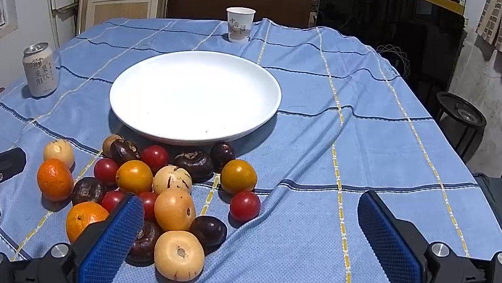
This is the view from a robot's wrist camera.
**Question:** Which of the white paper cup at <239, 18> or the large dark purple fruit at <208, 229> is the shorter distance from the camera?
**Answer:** large dark purple fruit

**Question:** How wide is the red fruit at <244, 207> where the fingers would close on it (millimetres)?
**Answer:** 30

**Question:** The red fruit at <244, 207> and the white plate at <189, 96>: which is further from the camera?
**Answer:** white plate

